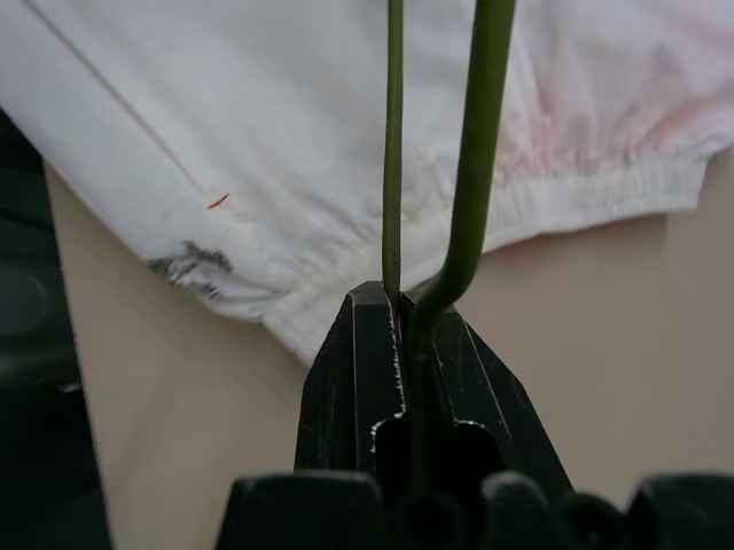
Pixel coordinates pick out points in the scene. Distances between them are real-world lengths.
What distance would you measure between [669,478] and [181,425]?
0.18 m

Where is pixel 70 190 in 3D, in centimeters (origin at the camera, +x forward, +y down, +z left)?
(19.5, -3.6, 12.7)

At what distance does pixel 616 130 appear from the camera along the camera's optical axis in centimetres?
23.6

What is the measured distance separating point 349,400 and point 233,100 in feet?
0.61

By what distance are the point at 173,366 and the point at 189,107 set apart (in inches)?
4.50

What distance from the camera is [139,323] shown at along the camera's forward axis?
0.622 feet

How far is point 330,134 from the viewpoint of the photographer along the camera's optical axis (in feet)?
0.70

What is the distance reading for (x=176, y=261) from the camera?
0.17 m

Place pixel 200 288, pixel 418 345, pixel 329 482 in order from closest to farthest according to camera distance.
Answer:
pixel 329 482 → pixel 418 345 → pixel 200 288

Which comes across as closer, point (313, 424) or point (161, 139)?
point (313, 424)

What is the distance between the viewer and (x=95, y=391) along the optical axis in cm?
18.2

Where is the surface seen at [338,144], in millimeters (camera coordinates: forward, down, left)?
(214, -61, 11)

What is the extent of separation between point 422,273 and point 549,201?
8.1 centimetres

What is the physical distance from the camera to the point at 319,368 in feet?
0.23

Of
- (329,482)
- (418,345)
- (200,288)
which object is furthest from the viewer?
(200,288)

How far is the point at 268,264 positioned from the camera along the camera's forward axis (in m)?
0.18

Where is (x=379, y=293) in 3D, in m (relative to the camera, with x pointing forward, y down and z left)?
(0.085, 0.004, -0.003)

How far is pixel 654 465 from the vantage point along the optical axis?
0.24m

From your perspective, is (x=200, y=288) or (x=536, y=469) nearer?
(x=536, y=469)

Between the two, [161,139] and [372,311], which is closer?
[372,311]

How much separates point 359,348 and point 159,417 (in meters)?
0.15

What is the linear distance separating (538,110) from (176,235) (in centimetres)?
18.8

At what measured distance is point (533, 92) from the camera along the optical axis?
0.23 m
